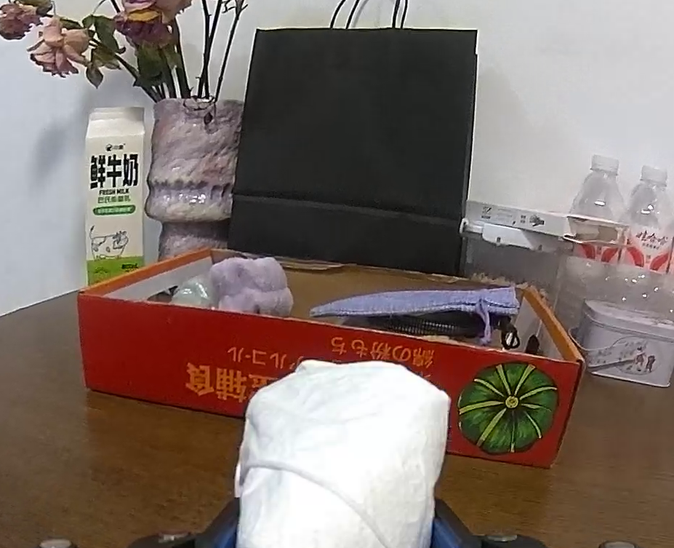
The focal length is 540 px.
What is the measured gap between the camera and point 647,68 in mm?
550

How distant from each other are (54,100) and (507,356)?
842 mm

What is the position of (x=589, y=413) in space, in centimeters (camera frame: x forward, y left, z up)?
(39.2, -20.5, -10.5)

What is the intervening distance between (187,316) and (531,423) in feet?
0.711

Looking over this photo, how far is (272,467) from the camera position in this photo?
120 millimetres

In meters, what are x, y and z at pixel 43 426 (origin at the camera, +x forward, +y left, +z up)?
(0.297, 0.188, -0.088)

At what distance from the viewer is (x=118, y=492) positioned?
0.786ft

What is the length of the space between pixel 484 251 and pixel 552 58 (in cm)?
26.9

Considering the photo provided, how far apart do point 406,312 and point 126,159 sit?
0.415 metres

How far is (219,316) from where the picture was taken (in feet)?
1.045

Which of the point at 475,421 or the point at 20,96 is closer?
the point at 475,421

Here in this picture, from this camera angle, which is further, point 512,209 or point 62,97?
point 62,97

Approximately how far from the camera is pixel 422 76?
525 mm

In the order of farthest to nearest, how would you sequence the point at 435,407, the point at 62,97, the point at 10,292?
the point at 10,292 → the point at 62,97 → the point at 435,407

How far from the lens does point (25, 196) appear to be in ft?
2.768

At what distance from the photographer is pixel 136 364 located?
1.114 feet

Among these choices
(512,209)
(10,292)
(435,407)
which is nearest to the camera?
(435,407)

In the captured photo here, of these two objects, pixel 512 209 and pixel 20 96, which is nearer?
pixel 512 209

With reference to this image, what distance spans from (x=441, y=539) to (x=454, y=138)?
47.0cm

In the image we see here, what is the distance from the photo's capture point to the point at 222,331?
32.1 centimetres

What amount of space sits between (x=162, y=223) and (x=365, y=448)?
1.982 ft

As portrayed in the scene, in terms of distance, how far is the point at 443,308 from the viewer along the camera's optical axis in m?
0.350

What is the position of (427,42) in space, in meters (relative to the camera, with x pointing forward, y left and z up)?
(0.517, -0.091, 0.242)
